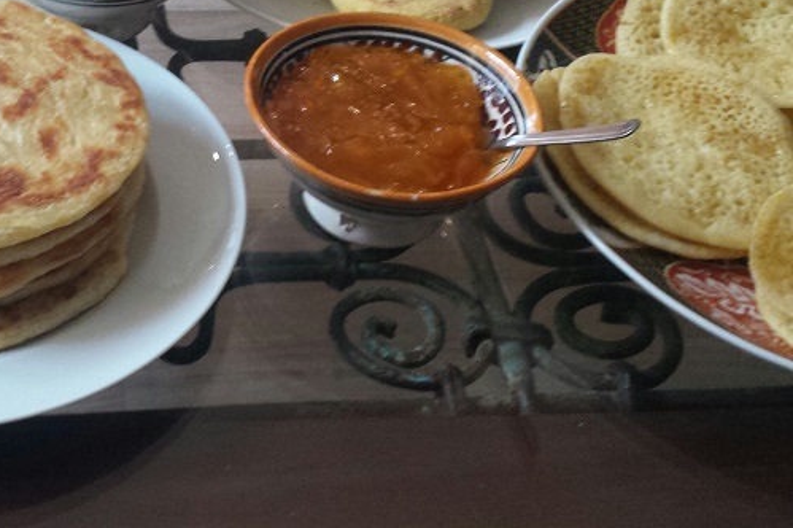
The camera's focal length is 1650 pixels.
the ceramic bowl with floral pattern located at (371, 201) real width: 11.6 cm
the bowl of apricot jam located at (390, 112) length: 11.9 cm
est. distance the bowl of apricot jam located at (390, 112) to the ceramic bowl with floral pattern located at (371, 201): 5.0 cm
